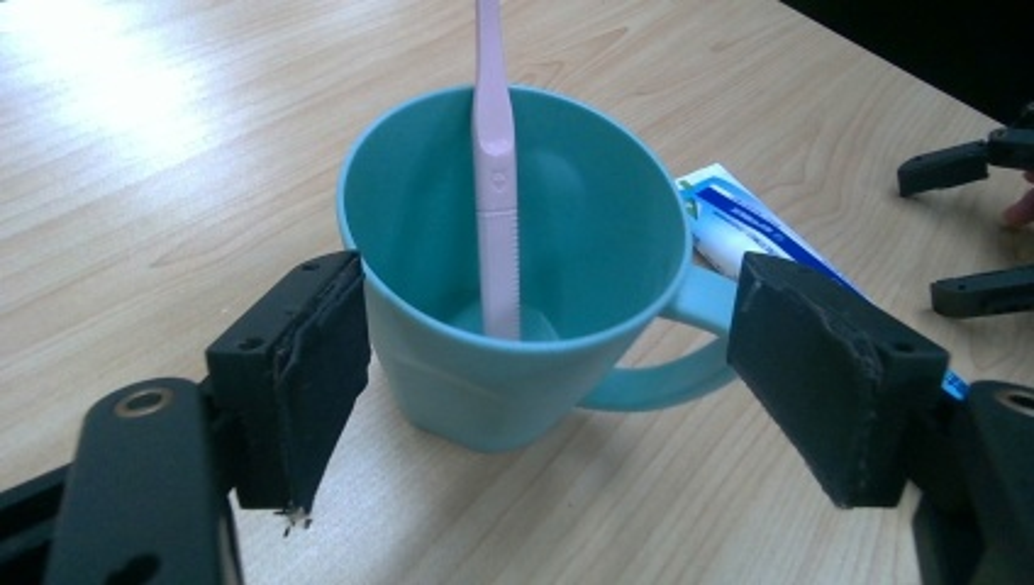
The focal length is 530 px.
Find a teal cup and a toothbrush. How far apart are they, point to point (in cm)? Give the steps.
Teal cup: pixel (484, 388), depth ≈ 12.9 cm
Toothbrush: pixel (493, 140), depth ≈ 14.9 cm
Difference in the image plane ≈ 6.6 cm
Depth difference = 14.9 - 12.9 = 2.0 cm
Straight-line distance = √(difference in the image plane² + depth difference²) = √(6.6² + 2.0²) = 6.9 cm
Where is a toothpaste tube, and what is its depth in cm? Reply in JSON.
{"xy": [737, 227], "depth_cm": 25.3}
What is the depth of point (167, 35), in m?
0.294
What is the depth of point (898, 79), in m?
0.394
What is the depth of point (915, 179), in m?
0.304
